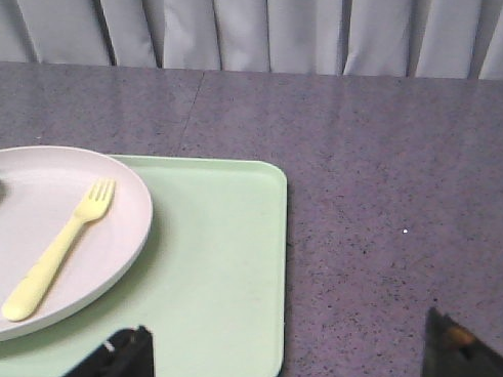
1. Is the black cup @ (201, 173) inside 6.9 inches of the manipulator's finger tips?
This photo doesn't show any black cup.
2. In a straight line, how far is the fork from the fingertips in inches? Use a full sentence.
The distance from the fingertips to the fork is 13.8 inches.
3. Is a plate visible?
yes
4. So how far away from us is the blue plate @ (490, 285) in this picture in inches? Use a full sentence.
I can't answer that: there isn't a blue plate in the photo.
